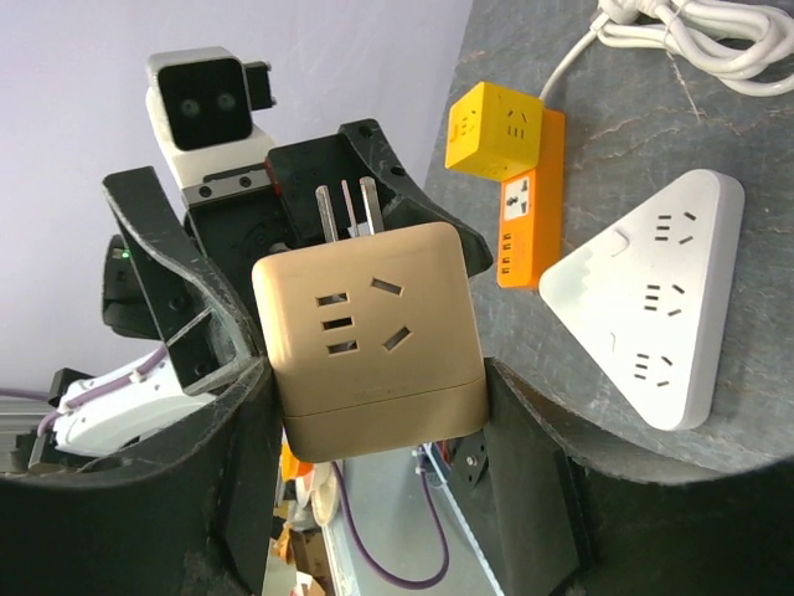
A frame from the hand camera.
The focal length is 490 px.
Against the white triangular power strip as a reference, what is the depth of the beige cube plug adapter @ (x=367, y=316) relative to the camera? Answer farther or closer.
Answer: Closer.
The beige cube plug adapter is fixed in place; which horizontal direction should the white triangular power strip be shifted to reach it?
Answer: Left.
With fingers that open to 0.07 meters, is the beige cube plug adapter too wide for the gripper to close around it?
Answer: Nope.
